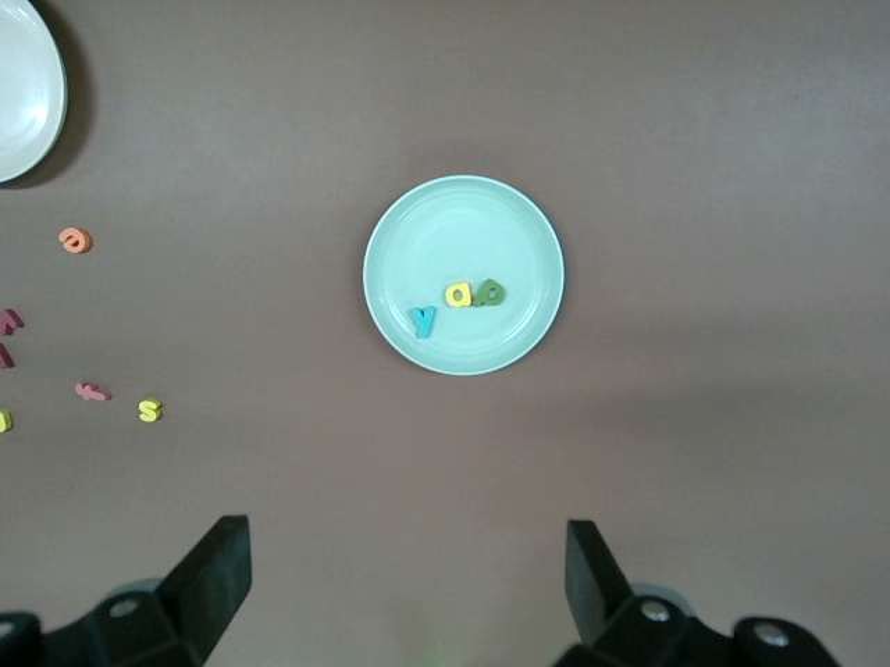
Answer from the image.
Prompt: How far in front of the end effector tip, along its axis, is the blue plate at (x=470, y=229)? Round it.
Response: 40 cm

Prompt: Find the gripper displacement, left-right and up-down in the camera view, that aligns it with the blue plate. Round it.
Response: right: 4 cm and up: 12 cm

